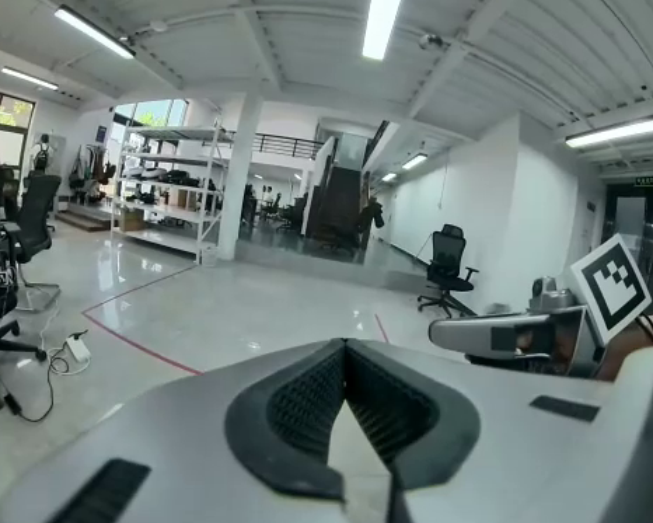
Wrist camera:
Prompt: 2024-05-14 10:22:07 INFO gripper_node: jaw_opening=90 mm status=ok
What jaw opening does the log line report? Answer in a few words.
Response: 90 mm

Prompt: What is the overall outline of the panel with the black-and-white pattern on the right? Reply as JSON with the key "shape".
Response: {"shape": "square"}

Prompt: Which of these is closer to the viewer: the spot at [493, 303] or the glossy floor near [243, 310]?
Response: The glossy floor near [243, 310]

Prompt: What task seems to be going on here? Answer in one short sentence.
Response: No clear task is under way; the gripper is empty and simply facing across a large indoor workspace.

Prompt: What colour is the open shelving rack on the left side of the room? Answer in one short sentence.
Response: The shelving rack is white.

